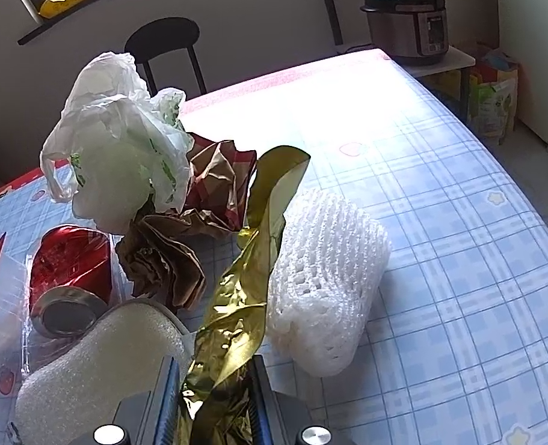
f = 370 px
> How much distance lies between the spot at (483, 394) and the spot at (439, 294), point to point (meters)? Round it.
about 0.08 meters
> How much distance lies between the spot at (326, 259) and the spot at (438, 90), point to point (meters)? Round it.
about 1.46 meters
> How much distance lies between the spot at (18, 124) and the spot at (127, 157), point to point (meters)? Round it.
about 1.27 meters
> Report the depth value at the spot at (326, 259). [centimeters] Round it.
about 21 centimeters
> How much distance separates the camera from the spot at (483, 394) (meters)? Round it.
about 0.18 meters
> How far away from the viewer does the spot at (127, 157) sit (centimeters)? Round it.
about 23 centimeters
